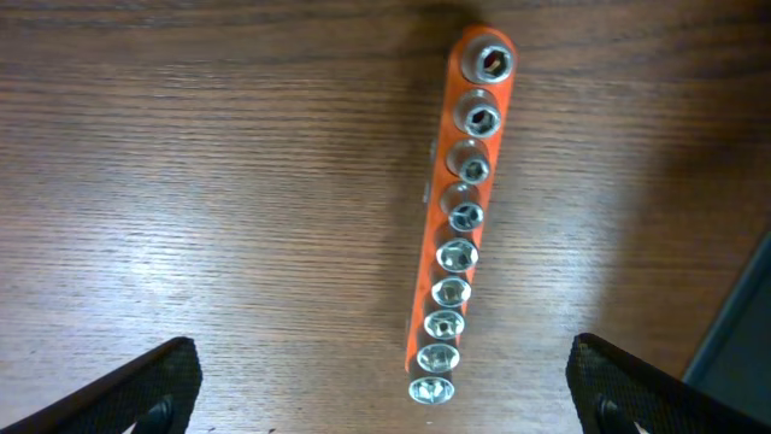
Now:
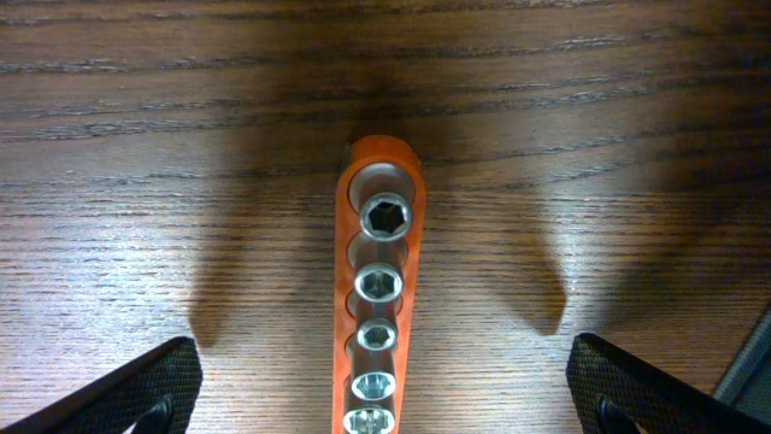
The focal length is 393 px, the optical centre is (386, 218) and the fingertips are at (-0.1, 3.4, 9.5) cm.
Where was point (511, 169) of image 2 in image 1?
[576, 56]
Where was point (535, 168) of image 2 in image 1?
[595, 55]
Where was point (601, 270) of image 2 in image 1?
[644, 151]
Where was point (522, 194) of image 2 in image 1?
[583, 78]
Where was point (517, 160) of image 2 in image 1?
[581, 48]
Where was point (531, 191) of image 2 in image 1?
[591, 75]
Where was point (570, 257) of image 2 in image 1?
[619, 137]
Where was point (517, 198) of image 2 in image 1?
[579, 82]
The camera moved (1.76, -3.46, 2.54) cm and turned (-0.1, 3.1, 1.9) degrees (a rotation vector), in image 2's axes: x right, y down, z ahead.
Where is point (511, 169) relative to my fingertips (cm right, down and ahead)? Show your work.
Same point in image 1: (576, 56)
Lens distortion: small
Without the rotation = (576, 56) rotated by (0.1, -3.1, -1.9) degrees = (545, 53)
Shift in y = 53 - 169 = -116 px
Pixels from centre = 53 - 218 = -165 px
Depth = (focal length × move down - pixels from centre × move ahead) / shift = (393 × (-3.46) - (-165) × 2.54) / (-116) = (-1359.78 - (-419.1)) / (-116) = -940.68 / (-116) = 8.1 cm
Right of the camera = (x - centre x) × depth / focal length = (511 - 386) × 8.1 / 393 = 2.6 cm
Down from the camera = (y - centre y) × depth / focal length = (169 - 218) × 8.1 / 393 = -1.0 cm
Offset = (right, down, depth) - fingertips = (2.6, -1.0, 8.1) - (-0.1, 3.4, 9.5) = (2.7, -4.4, -1.4) cm
Between the fingers? no
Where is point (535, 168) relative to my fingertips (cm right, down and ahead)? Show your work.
Same point in image 1: (595, 55)
Lens distortion: small
Without the rotation = (595, 55) rotated by (0.1, -3.1, -1.9) degrees = (563, 52)
Shift in y = 52 - 168 = -116 px
Pixels from centre = 52 - 218 = -166 px
Depth = (focal length × move down - pixels from centre × move ahead) / shift = (393 × (-3.46) - (-166) × 2.54) / (-116) = (-1359.78 - (-421.64)) / (-116) = -938.14 / (-116) = 8.1 cm
Right of the camera = (x - centre x) × depth / focal length = (535 - 386) × 8.1 / 393 = 3.1 cm
Down from the camera = (y - centre y) × depth / focal length = (168 - 218) × 8.1 / 393 = -1.0 cm
Offset = (right, down, depth) - fingertips = (3.1, -1.0, 8.1) - (-0.1, 3.4, 9.5) = (3.2, -4.4, -1.4) cm
Between the fingers? no
